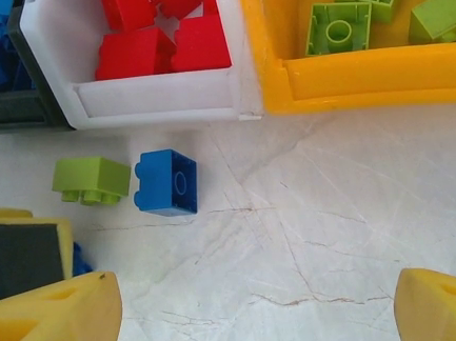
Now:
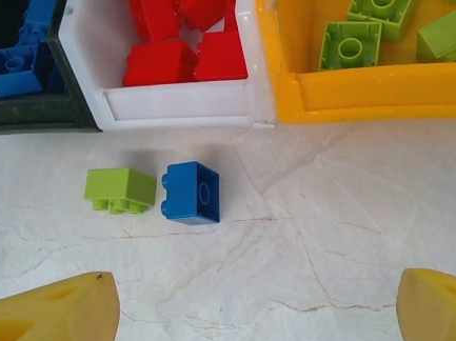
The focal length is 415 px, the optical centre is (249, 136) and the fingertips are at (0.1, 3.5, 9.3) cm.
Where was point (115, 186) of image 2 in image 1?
[85, 176]
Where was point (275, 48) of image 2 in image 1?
[260, 32]
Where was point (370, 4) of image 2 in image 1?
out of view
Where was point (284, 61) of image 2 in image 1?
[270, 46]
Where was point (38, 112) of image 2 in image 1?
[3, 111]
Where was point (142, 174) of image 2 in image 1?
[114, 162]
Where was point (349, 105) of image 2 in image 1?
[338, 92]
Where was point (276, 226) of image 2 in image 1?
[256, 217]
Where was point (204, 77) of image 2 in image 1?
[183, 67]
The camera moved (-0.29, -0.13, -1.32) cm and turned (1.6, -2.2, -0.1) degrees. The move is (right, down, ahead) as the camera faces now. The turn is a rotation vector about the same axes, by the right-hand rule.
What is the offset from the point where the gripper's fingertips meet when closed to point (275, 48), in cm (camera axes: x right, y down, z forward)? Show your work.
Same point in image 1: (260, 32)
Lens distortion: small
Without the rotation = (260, 32) rotated by (-1.6, 2.2, 0.1) degrees = (276, 44)
Parallax in y = 44 - 48 = -4 px, too small to triangulate
Depth ~ 20.1 cm
Right of the camera = (x - centre x) * depth / focal length = (275 - 249) * 20.1 / 415 = 1.3 cm
Down from the camera = (y - centre y) * depth / focal length = (48 - 136) * 20.1 / 415 = -4.3 cm
From the fingertips = (right, down, depth) - fingertips = (1.3, -4.3, 20.1) - (0.1, 3.5, 9.3) = (1.2, -7.8, 10.8) cm
Is that point where the fingertips would close? no
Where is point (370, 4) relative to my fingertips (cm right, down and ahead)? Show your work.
Same point in image 1: out of view, so can't triangulate
Depth ~ 24.3 cm
Right of the camera = (x - centre x) * depth / focal length = (370 - 249) * 24.3 / 415 = 7.1 cm
Down from the camera = (y - centre y) * depth / focal length = (4 - 136) * 24.3 / 415 = -7.7 cm
From the fingertips = (right, down, depth) - fingertips = (7.1, -7.7, 24.3) - (0.1, 3.5, 9.3) = (7.0, -11.2, 15.0) cm
Is that point where the fingertips would close? no
